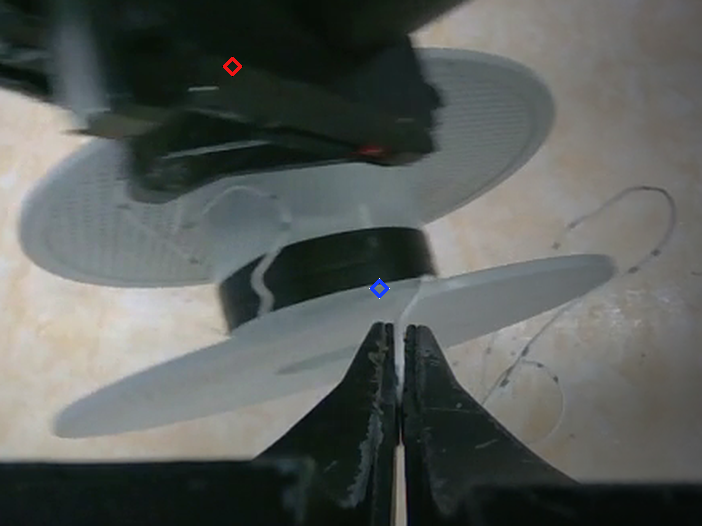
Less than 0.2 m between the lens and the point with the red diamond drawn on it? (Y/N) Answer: Y
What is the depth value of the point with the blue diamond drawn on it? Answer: 0.210 m
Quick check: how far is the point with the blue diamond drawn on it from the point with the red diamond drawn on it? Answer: 0.121 m
